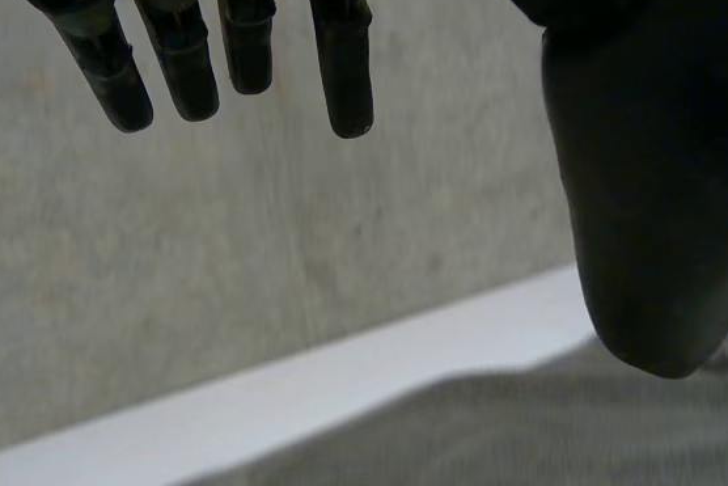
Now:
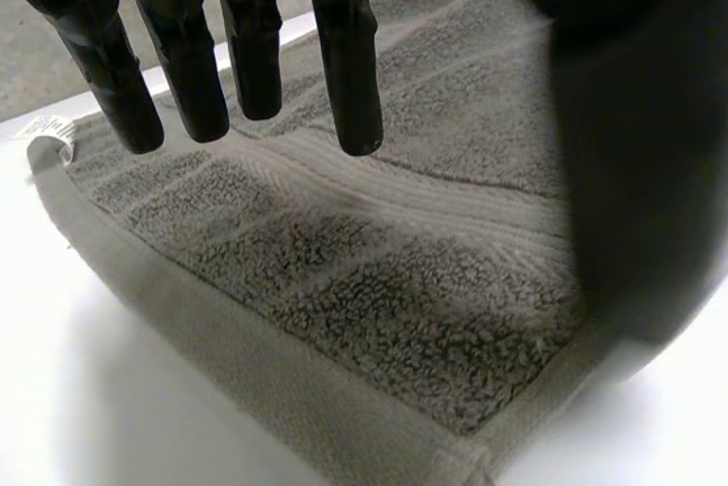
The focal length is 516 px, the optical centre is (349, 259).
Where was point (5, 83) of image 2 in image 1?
[224, 348]
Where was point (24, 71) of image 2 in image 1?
[240, 339]
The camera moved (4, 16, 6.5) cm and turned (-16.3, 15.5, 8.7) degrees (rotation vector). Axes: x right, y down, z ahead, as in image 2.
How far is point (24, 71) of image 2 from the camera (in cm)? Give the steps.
Match in image 1: (240, 339)
Lens distortion: small
Without the rotation = (240, 339) rotated by (16.3, -15.5, -8.7) degrees = (86, 220)
Parallax in y = 220 − 71 = 149 px
Pixels from centre = 220 − 259 = -39 px
Depth = (focal length × move down − pixels from centre × move ahead) ÷ parallax = (516 × 16 − (-39) × 6.5) ÷ 149 = (8256 − (-253.5)) ÷ 149 = 8509.5 ÷ 149 = 57.1 cm
